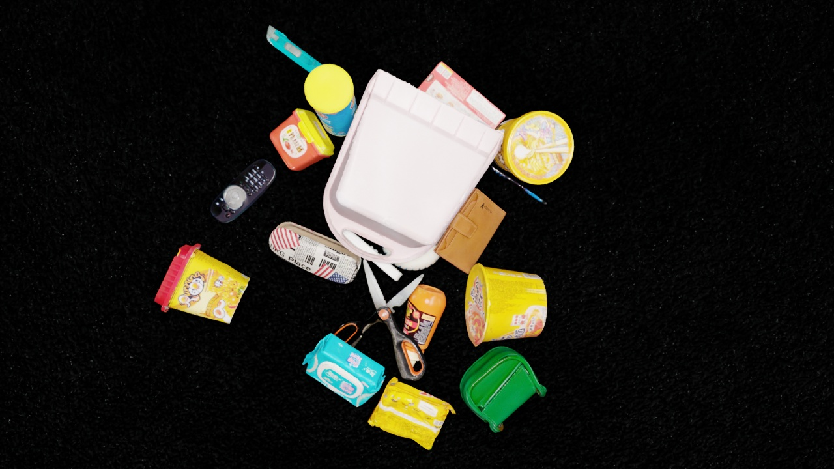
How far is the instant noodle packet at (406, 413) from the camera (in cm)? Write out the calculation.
Edge pixels: (378, 400), (440, 430)
Physical span ≈ 12.0 cm
Span in the image = √((440 − 378)² + (430 − 400)²) = 69 px
Focal length ≈ 600 px
Depth = focal length × physical span ÷ span in the image = 600 × 12.0 ÷ 69 = 104.3 cm
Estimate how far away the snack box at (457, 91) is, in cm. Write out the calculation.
Edge pixels: (429, 73), (500, 124)
Physical span ≈ 15.5 cm
Span in the image = √((500 − 429)² + (124 − 73)²) = 87 px
Depth = focal length × physical span ÷ span in the image = 600 × 15.5 ÷ 87 = 106.9 cm
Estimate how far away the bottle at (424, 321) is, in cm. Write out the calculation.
Edge pixels: (443, 291), (418, 347)
Physical span ≈ 10.7 cm
Span in the image = √((443 − 418)² + (347 − 291)²) = 61 px
Depth = focal length × physical span ÷ span in the image = 600 × 10.7 ÷ 61 = 105.2 cm
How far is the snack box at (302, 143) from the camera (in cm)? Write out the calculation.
Edge pixels: (293, 110), (322, 159)
Physical span ≈ 9.8 cm
Span in the image = √((322 − 293)² + (159 − 110)²) = 57 px
Depth = focal length × physical span ÷ span in the image = 600 × 9.8 ÷ 57 = 103.2 cm
